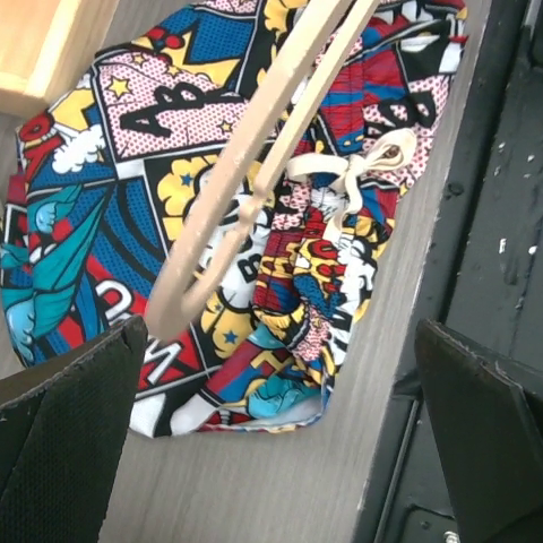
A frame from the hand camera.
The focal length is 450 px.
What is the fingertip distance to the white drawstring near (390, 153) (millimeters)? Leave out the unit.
273
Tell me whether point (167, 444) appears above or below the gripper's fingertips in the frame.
below
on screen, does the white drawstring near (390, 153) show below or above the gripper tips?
above
